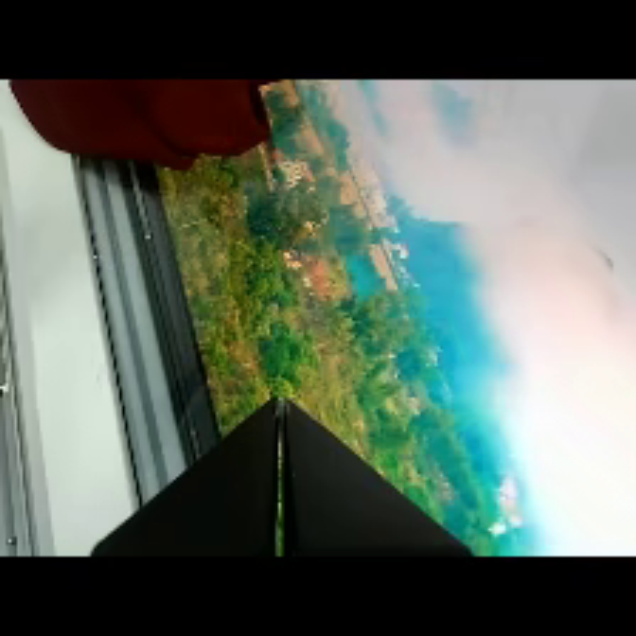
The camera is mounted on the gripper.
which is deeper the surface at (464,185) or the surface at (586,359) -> the surface at (464,185)
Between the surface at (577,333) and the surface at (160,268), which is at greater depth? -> the surface at (160,268)
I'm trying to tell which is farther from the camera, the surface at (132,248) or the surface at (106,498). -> the surface at (132,248)
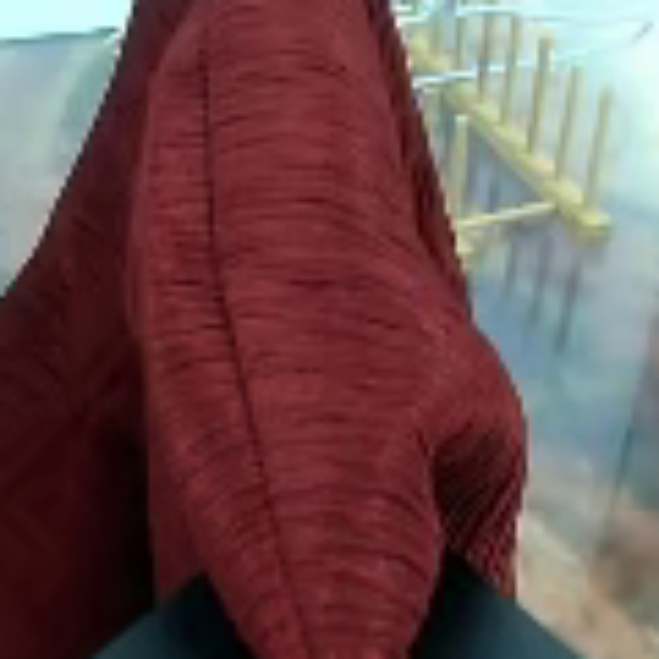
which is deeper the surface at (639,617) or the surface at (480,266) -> the surface at (480,266)
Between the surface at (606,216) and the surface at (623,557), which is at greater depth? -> the surface at (606,216)
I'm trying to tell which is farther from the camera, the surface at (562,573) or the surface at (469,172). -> the surface at (469,172)
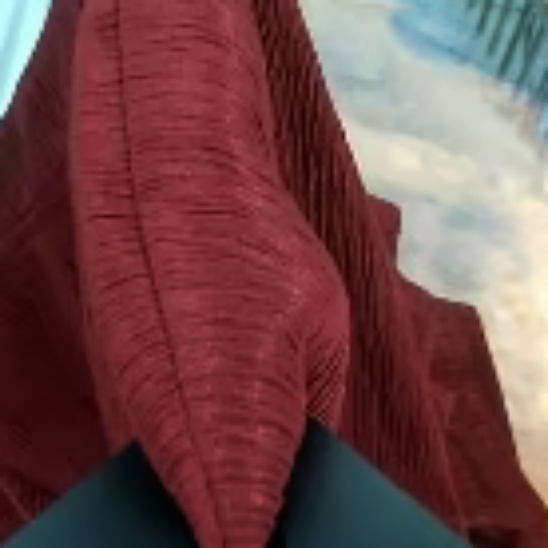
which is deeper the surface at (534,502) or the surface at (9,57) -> the surface at (9,57)
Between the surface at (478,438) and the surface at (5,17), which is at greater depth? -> the surface at (5,17)
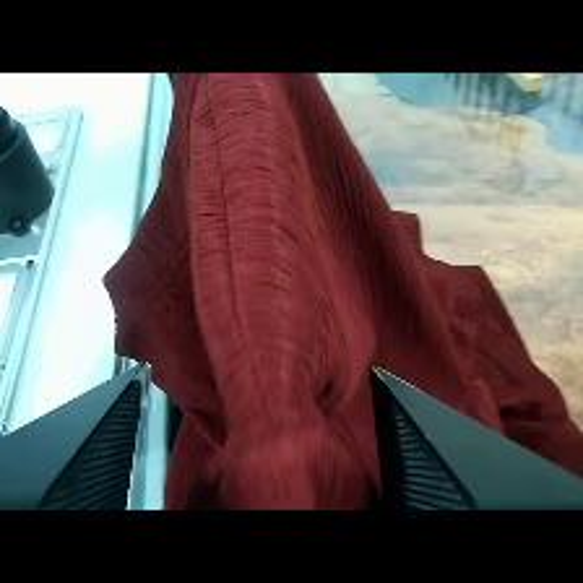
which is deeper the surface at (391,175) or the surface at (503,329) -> the surface at (391,175)
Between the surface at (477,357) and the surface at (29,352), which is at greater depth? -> the surface at (29,352)
